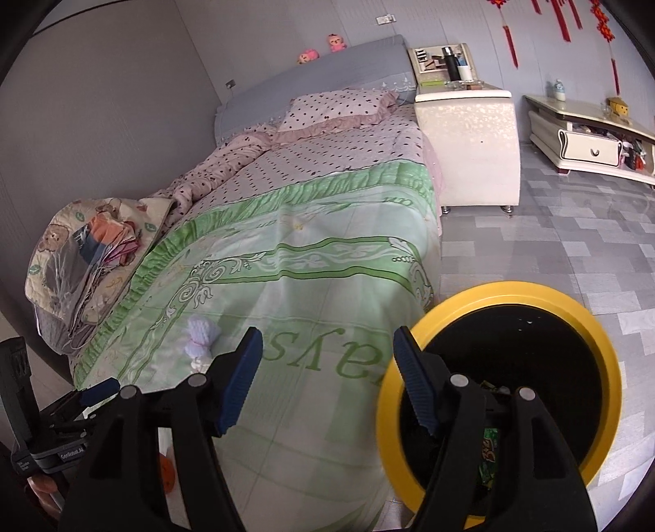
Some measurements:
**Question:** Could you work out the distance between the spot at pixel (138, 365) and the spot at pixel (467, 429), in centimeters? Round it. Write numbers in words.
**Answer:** sixty-one centimetres

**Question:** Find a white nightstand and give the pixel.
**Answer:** (470, 151)

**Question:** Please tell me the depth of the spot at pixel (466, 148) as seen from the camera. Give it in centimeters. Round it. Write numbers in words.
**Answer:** eighty-nine centimetres

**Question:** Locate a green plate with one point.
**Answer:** not in frame

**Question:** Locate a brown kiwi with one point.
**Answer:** not in the image

